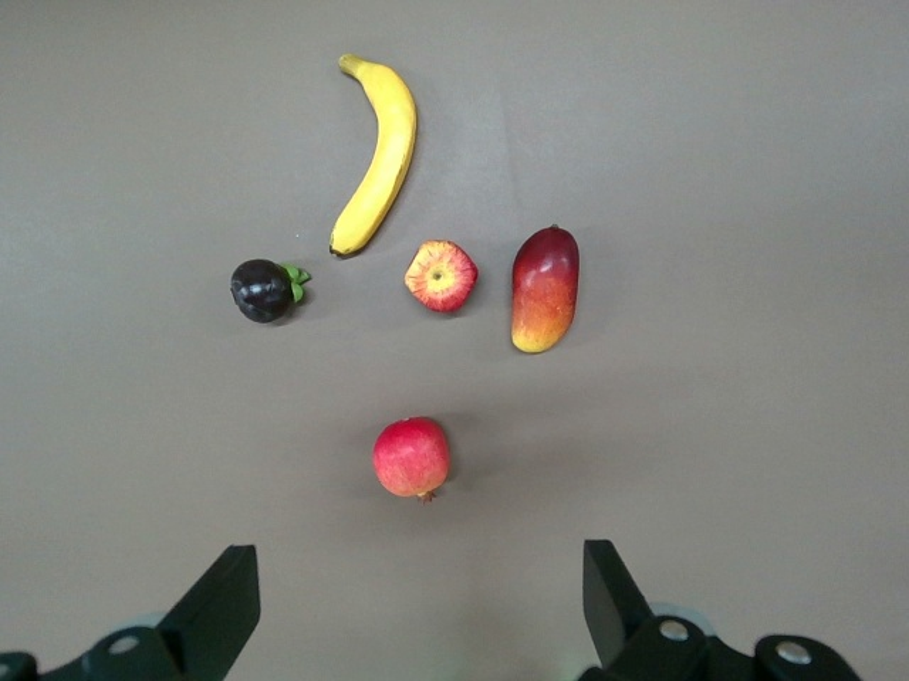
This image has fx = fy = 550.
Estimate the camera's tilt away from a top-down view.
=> ~9°
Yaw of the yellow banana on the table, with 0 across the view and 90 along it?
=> ~86°
